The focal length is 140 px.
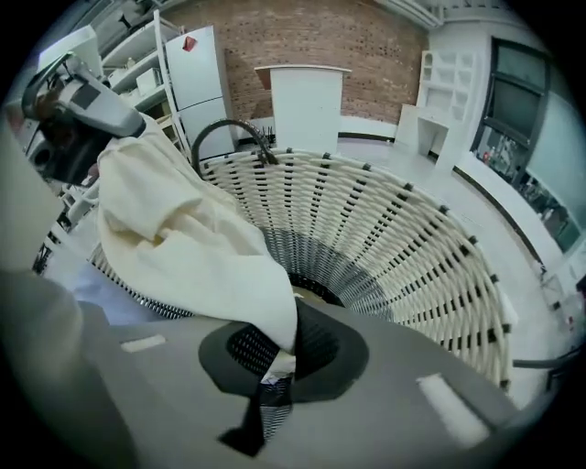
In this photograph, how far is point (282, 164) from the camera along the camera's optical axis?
17.2 cm

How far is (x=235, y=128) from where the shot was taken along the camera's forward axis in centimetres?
163.1

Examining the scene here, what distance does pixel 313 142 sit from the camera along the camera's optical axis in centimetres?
89.7

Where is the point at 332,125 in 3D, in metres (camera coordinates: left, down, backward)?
(-0.295, -0.734, -0.812)

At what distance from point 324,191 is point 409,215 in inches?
4.25

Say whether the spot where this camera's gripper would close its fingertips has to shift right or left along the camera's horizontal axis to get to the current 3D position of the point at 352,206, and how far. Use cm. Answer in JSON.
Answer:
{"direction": "right", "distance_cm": 8.7}

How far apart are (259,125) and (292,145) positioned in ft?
4.289

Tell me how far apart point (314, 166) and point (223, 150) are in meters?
1.728

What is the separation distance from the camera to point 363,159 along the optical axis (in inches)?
49.81

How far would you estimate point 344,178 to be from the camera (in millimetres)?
152

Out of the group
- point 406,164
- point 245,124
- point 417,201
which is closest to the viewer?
point 417,201

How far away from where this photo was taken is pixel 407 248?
141 mm

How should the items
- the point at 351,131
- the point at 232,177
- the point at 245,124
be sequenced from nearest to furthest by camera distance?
the point at 245,124, the point at 232,177, the point at 351,131

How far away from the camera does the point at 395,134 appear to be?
6.230ft

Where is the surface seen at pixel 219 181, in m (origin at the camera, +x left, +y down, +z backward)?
(0.109, -0.073, -0.191)

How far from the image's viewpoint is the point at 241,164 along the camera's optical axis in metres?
0.179

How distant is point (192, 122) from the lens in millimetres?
1087

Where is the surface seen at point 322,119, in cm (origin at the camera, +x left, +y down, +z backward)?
(-21.7, -74.8, -78.1)

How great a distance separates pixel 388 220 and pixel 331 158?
10.1cm

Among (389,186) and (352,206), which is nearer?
(389,186)

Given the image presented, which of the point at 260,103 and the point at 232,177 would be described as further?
the point at 260,103

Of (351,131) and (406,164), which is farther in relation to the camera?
(351,131)

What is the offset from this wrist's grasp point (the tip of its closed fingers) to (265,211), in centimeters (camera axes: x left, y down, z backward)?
(3.8, -8.5, -13.1)

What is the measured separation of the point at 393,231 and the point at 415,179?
1.422 m

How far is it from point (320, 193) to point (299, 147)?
0.917m

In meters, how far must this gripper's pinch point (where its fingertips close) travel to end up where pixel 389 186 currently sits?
0.153
